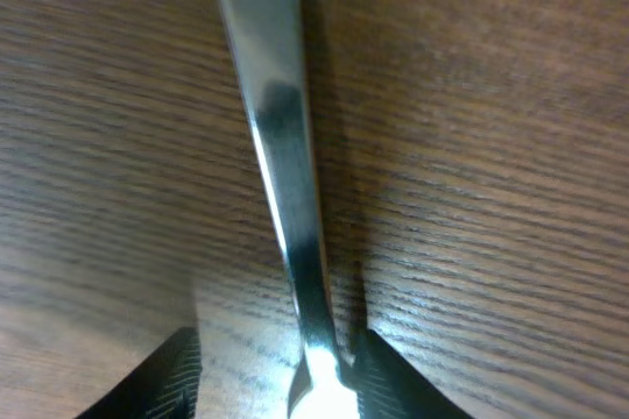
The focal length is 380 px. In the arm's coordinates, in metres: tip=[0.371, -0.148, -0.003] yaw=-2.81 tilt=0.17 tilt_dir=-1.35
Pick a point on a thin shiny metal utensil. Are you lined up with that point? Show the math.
Thin shiny metal utensil: pixel (261, 21)
Going straight down, the gripper lands at: (271, 334)
Offset right in the image ≈ -0.002 m
Offset up in the image ≈ 0.076 m
Image right, in the arm's axes = (cos(yaw), sin(yaw)) = (cos(-2.81), sin(-2.81)) = (-0.946, -0.326)
Image up, in the arm's axes = (-sin(yaw), cos(yaw)) = (0.326, -0.946)
Move = offset right × image right + offset up × image up = -0.002 × (-0.946, -0.326) + 0.076 × (0.326, -0.946) = (0.027, -0.071) m
Goal = tip + move = (0.371, -0.148) + (0.027, -0.071) = (0.398, -0.219) m
Distance to move = √(0.027² + (-0.071)²) = 0.076 m
Lined up (within 0.02 m)? 0.076 ≥ 0.02, so no
